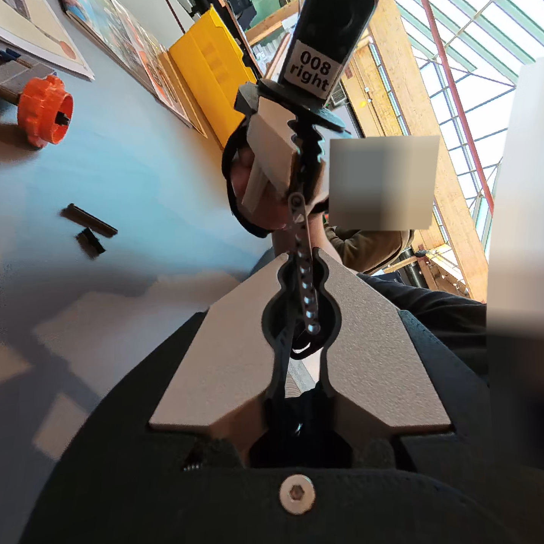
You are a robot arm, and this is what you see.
The distance between the lens and the thin dark perforated beam seen at (307, 287) is 133 millimeters.
Of the surface at (92, 435) and the orange wheel seen at (45, 110), the one in front from the camera's view is the surface at (92, 435).
Comparing the surface at (286, 172) with the surface at (382, 326), the object at greater depth is the surface at (286, 172).
From where the picture was taken, the surface at (264, 131) is about 168 millimeters away.
Depth-wise, of the surface at (264, 210) and the surface at (389, 334), the nearer is the surface at (389, 334).
